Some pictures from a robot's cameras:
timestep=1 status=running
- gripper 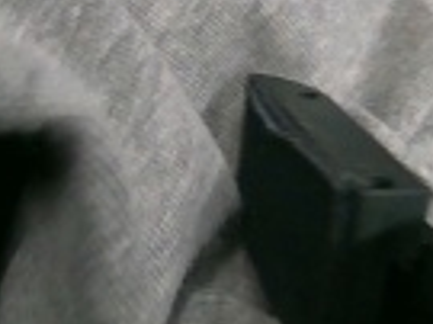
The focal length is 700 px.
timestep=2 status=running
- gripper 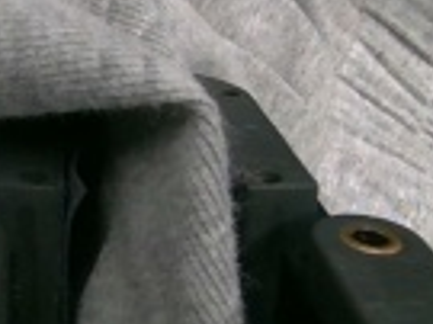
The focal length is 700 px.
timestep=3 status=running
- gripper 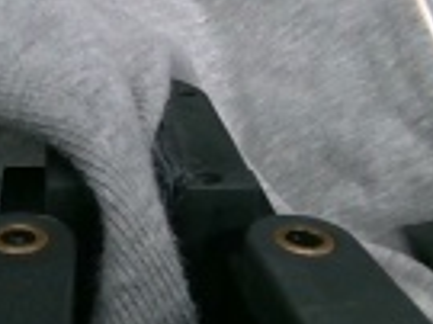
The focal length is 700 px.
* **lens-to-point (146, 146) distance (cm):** 9.1
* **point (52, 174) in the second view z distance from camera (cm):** 8.2
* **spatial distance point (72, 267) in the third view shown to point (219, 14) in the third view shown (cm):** 13.7
